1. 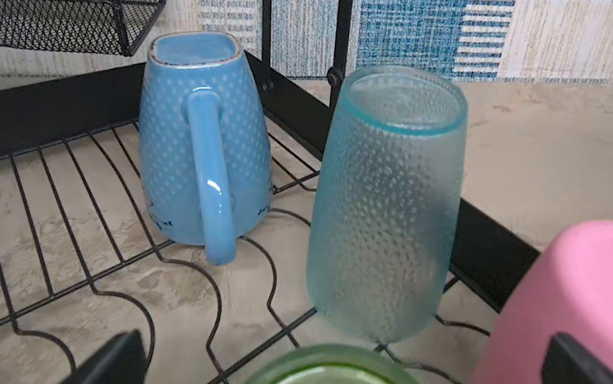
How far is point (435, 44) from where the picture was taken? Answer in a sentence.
Its depth is about 20.3 inches.

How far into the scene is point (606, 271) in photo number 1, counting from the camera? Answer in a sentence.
It's 4.8 inches away.

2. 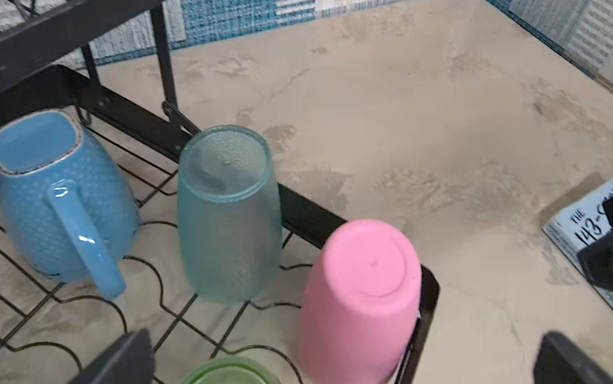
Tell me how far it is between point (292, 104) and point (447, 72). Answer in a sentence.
The distance is about 9.4 inches.

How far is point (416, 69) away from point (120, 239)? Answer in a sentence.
It's about 16.3 inches.

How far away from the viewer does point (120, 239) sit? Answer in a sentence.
It's about 13.3 inches away.

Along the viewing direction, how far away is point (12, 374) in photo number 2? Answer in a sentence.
Point (12, 374) in photo number 2 sits about 12.2 inches away.

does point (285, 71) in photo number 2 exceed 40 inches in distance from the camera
no

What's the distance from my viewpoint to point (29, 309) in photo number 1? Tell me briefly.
Approximately 9.4 inches.

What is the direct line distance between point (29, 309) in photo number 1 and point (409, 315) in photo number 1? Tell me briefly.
About 7.7 inches, straight-line.

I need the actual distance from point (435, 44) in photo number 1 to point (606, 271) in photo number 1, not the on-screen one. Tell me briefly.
Roughly 17.8 inches in a straight line.

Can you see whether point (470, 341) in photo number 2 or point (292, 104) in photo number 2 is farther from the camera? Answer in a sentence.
It's point (292, 104) in photo number 2.

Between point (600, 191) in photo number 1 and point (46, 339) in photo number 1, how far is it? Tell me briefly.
Roughly 16.3 inches.

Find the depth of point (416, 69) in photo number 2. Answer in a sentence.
Its depth is about 21.9 inches.

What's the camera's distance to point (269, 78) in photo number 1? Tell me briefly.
Roughly 14.5 inches.

